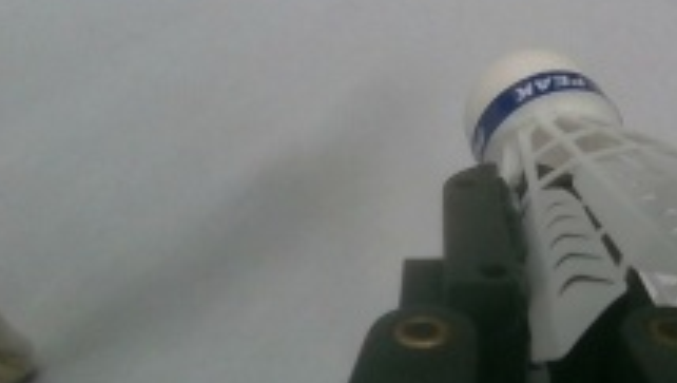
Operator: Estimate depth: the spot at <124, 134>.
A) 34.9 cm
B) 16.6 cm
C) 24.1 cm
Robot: B
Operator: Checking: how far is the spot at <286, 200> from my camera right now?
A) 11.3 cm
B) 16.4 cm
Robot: B
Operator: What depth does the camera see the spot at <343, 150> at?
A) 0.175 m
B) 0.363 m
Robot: A
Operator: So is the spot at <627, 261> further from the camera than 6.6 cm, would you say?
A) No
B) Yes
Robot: B
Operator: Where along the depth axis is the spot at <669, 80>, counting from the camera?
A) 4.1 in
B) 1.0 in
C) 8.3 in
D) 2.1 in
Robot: C
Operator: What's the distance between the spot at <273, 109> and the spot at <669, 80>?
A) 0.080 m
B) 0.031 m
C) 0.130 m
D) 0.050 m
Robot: C
